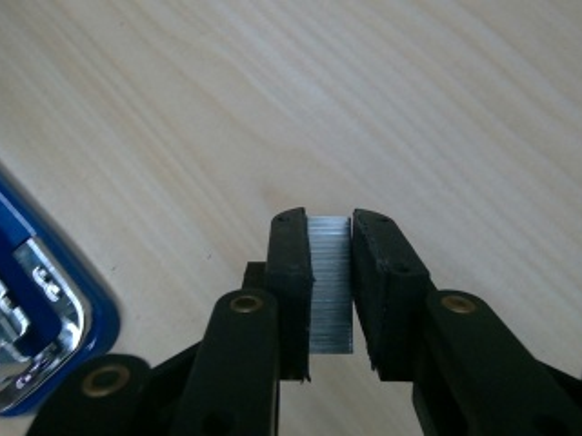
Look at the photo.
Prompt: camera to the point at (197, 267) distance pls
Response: 16.1cm, roughly.

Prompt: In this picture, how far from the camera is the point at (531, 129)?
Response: It's about 16.8cm away.

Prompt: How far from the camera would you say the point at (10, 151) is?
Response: Around 17.5cm.

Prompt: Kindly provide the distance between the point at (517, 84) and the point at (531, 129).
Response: About 2.2cm, straight-line.

